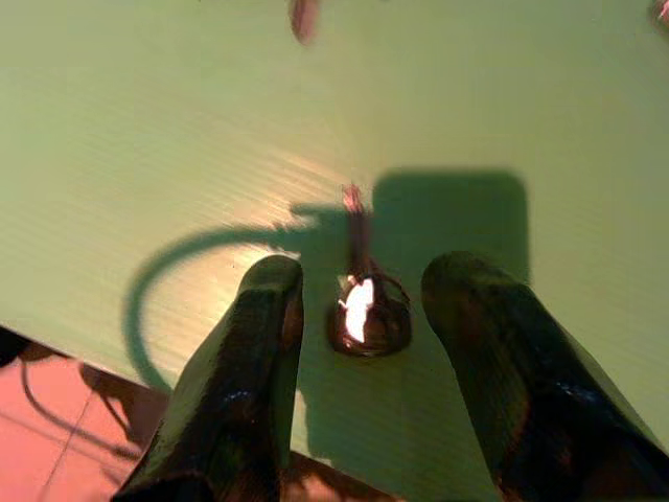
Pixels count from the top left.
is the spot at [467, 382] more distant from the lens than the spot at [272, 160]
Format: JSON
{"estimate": false}

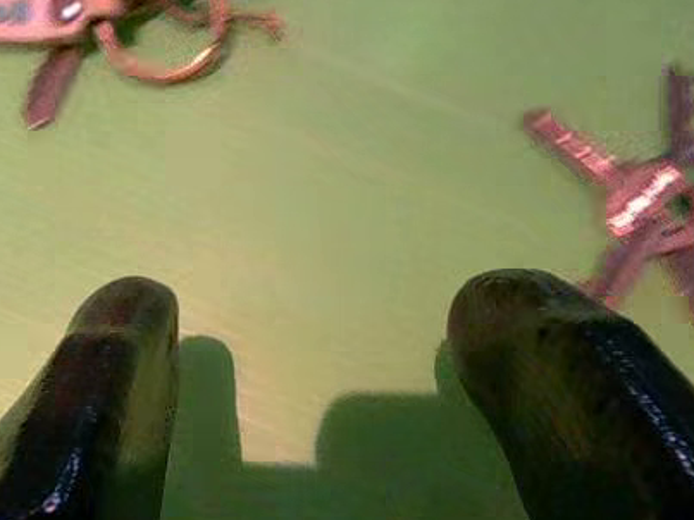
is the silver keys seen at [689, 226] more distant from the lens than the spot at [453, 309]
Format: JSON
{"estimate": true}

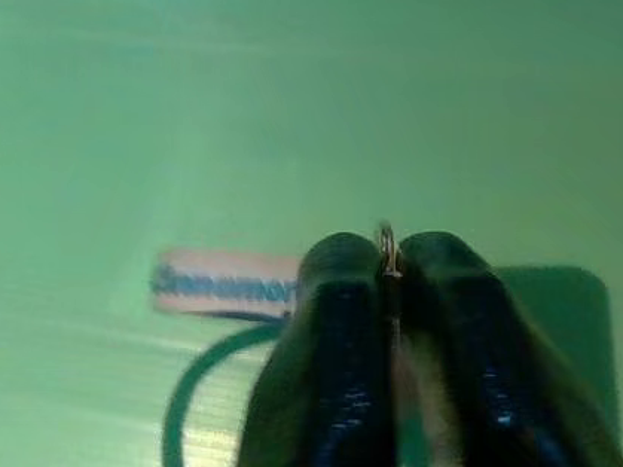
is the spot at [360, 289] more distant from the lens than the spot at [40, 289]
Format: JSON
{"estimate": false}

